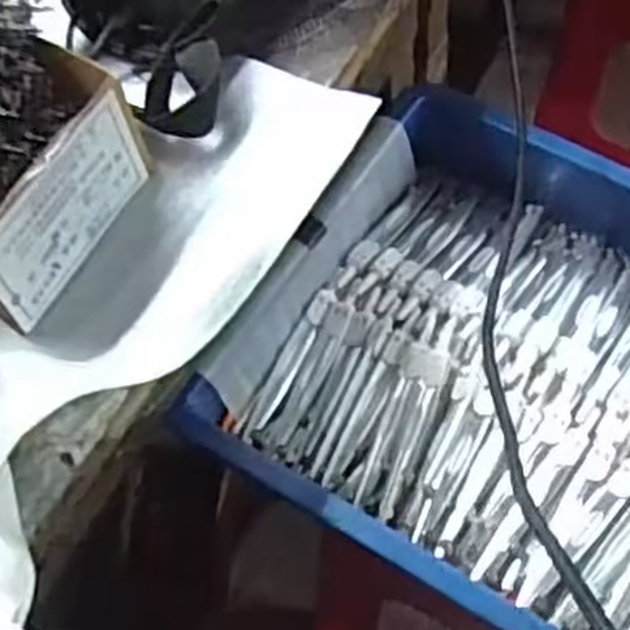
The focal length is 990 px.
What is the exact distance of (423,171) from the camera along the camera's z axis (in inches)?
27.12

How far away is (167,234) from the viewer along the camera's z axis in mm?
524

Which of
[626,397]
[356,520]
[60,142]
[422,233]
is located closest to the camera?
[60,142]

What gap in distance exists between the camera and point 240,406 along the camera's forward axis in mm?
610

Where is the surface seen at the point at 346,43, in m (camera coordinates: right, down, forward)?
(0.019, -0.158, 0.573)

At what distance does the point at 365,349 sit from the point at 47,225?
21.7 cm

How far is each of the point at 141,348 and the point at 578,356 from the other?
27.2cm

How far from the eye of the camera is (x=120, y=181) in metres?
0.520

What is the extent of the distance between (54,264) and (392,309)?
219 mm

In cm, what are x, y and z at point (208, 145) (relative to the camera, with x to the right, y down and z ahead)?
(-5.7, -9.2, 54.4)

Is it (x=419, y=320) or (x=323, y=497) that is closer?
(x=323, y=497)

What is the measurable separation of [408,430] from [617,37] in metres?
0.900

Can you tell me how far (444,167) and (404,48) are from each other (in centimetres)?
9.1

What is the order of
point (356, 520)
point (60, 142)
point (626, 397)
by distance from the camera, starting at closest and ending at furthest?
point (60, 142) < point (356, 520) < point (626, 397)

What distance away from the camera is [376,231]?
0.667 m

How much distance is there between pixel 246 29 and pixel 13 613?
1.138ft

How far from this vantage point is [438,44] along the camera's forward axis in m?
0.692

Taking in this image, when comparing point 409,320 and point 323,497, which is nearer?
point 323,497

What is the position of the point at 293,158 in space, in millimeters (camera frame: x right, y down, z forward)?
(-11, -83, 526)

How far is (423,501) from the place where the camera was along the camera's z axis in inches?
22.83

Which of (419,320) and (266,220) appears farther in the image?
(419,320)

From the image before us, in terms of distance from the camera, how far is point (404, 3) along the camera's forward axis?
1.979ft

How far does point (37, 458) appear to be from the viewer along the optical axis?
466mm
